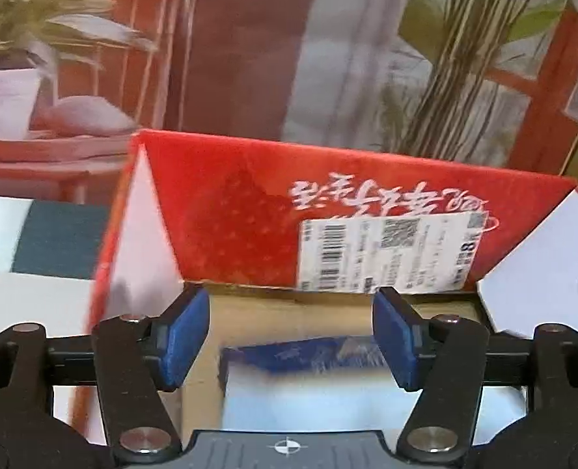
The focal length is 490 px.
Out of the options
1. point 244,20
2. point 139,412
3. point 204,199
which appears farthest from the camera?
point 244,20

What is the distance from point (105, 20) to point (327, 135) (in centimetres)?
26.1

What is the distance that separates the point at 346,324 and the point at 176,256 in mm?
122

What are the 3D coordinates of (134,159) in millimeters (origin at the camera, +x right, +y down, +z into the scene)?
(-78, -37, 235)

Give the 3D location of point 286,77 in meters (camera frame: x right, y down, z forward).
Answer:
(-0.002, -0.155, 0.462)

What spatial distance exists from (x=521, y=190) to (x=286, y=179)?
162mm

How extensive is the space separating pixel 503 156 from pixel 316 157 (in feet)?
1.264

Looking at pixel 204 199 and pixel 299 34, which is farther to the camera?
pixel 299 34

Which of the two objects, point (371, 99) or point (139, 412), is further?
point (371, 99)

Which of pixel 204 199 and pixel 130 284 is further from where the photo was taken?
pixel 204 199

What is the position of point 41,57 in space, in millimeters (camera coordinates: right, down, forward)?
(-240, -164, 402)

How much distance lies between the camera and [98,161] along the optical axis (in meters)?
0.497

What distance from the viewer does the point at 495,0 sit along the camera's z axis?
1.375 feet

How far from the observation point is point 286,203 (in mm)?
289

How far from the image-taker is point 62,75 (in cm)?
42.0

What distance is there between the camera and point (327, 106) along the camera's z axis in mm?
492

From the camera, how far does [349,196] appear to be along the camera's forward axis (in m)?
0.290

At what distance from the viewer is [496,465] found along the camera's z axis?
55 millimetres

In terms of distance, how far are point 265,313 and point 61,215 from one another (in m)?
0.191

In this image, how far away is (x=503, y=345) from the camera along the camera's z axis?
97 mm

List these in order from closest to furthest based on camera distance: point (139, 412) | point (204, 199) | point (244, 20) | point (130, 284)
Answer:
point (139, 412) < point (130, 284) < point (204, 199) < point (244, 20)

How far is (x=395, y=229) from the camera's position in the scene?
0.311 metres

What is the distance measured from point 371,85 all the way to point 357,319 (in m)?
0.260
